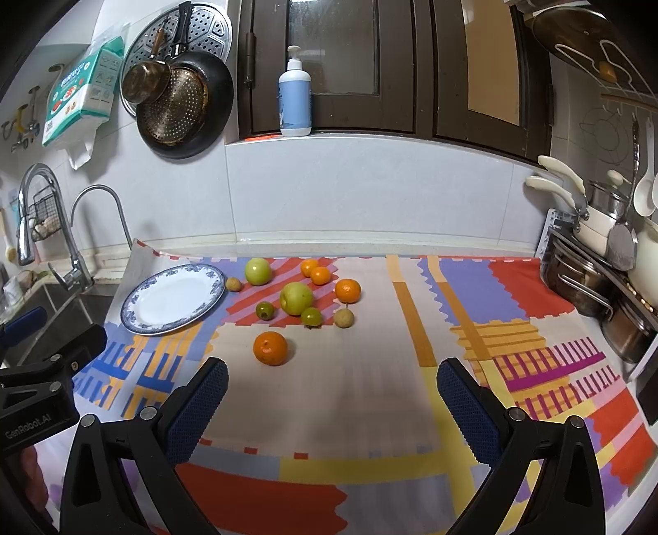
farther from camera: the plate at (x=135, y=319) or the colorful mat at (x=370, y=392)?

The plate lies farther out.

Could you figure out which of the point at (x=528, y=396) and the point at (x=417, y=157) is farther away?

Looks like the point at (x=417, y=157).

depth of the point at (x=485, y=199)
Roughly is fine.

Roughly 18 in.

is the point at (x=498, y=103) nearer to camera compared to the point at (x=124, y=331)
Reply YES or NO.

NO

Distance of the point at (x=284, y=279) from the lens? Roughly is fine.

Depth: 18 in.

How far from the camera would you say the point at (x=410, y=72) is? Roughly is fine.

The camera is 15 in from the point at (x=410, y=72).

